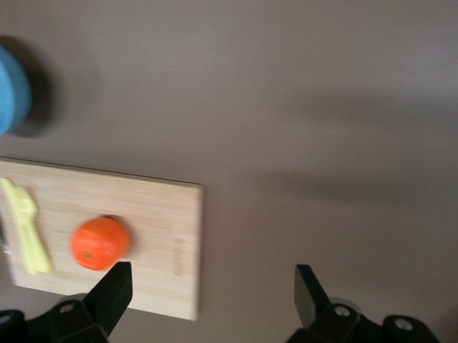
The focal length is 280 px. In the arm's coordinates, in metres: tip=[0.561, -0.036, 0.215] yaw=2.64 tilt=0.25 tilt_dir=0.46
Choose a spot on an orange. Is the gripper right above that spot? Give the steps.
Orange: pixel (99, 241)
Going straight down, the gripper lands at: (247, 173)
Error right in the image: about -0.192 m
Error up in the image: about -0.081 m
Image right, in the arm's axes = (cos(yaw), sin(yaw)) = (cos(2.64), sin(2.64)) = (-0.877, 0.481)
Image up, in the arm's axes = (-sin(yaw), cos(yaw)) = (-0.481, -0.877)
Move = error right * image right + error up * image up = -0.192 * (-0.877, 0.481) + (-0.081) * (-0.481, -0.877) = (0.207, -0.021) m
Goal = tip + move = (0.561, -0.036) + (0.207, -0.021) = (0.768, -0.057) m
Distance to move = sqrt(0.207^2 + (-0.021)^2) = 0.208 m
Lined up (within 0.02 m)? 0.208 >= 0.02, so no
